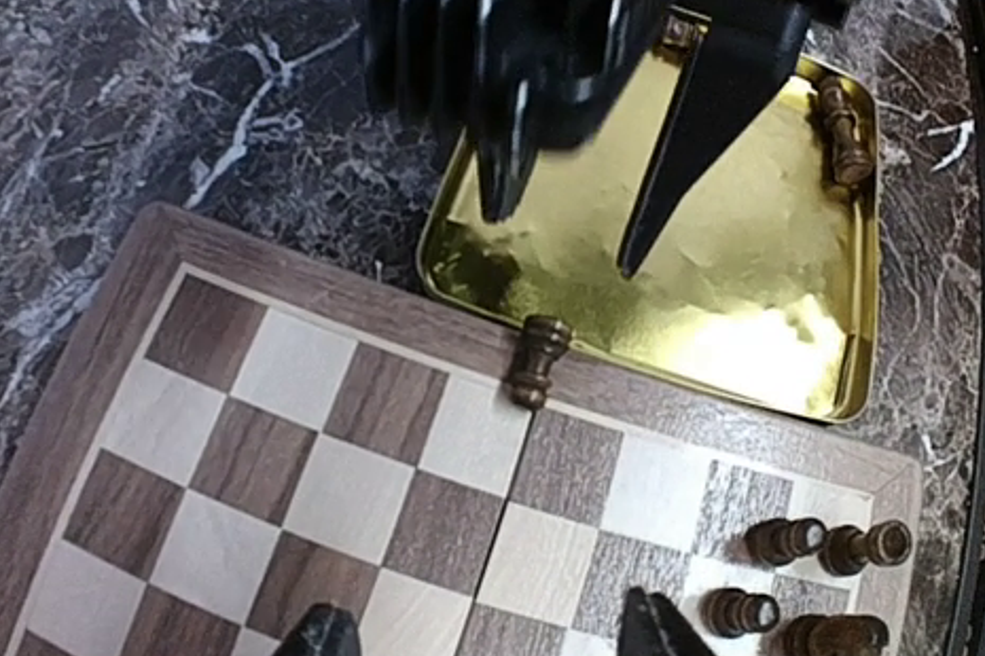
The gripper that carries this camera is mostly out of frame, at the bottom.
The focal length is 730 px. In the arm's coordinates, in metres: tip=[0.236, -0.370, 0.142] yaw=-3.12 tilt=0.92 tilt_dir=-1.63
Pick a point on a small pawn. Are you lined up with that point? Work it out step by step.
Small pawn: at (729, 612)
Where the gripper would land if lowered vertically: (450, 620)
Error right in the picture: about 0.078 m
Error up in the picture: about -0.003 m
Picture right, in the arm's axes = (cos(yaw), sin(yaw)) = (cos(-3.12), sin(-3.12)) = (-1.000, -0.022)
Picture up, in the arm's axes = (-sin(yaw), cos(yaw)) = (0.022, -1.000)
Move = error right * picture right + error up * picture up = 0.078 * (-1.000, -0.022) + (-0.003) * (0.022, -1.000) = (-0.078, 0.001) m
New position = tip + move = (0.236, -0.370) + (-0.078, 0.001) = (0.158, -0.369) m
Length of the move = sqrt((-0.078)^2 + 0.001^2) = 0.078 m
Lined up (within 0.02 m)? 0.078 >= 0.02, so no
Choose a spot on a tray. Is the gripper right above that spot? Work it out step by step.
Tray: at (753, 301)
Where the gripper would land if lowered vertically: (450, 620)
Error right in the picture: about 0.116 m
Error up in the picture: about 0.109 m
Picture right, in the arm's axes = (cos(yaw), sin(yaw)) = (cos(-3.12), sin(-3.12)) = (-1.000, -0.022)
Picture up, in the arm's axes = (-sin(yaw), cos(yaw)) = (0.022, -1.000)
Move = error right * picture right + error up * picture up = 0.116 * (-1.000, -0.022) + 0.109 * (0.022, -1.000) = (-0.114, -0.112) m
New position = tip + move = (0.236, -0.370) + (-0.114, -0.112) = (0.122, -0.482) m
Length of the move = sqrt((-0.114)^2 + (-0.112)^2) = 0.160 m
Lined up (within 0.02 m)? 0.160 >= 0.02, so no
